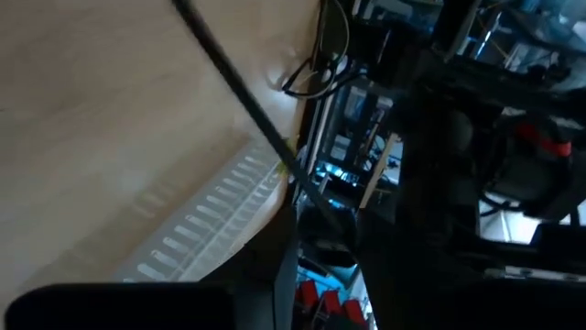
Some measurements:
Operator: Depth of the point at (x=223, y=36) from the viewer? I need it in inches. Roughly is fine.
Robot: Roughly 10 inches from the viewpoint.
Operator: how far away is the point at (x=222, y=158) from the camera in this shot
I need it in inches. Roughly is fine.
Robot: Estimated at 13 inches.
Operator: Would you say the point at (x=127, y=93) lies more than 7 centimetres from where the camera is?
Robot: Yes
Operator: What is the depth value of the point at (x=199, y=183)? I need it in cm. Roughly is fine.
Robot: About 30 centimetres from the camera.
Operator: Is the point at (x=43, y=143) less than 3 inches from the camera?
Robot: No
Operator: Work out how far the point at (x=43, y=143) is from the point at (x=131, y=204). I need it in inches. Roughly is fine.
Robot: Approximately 4 inches.
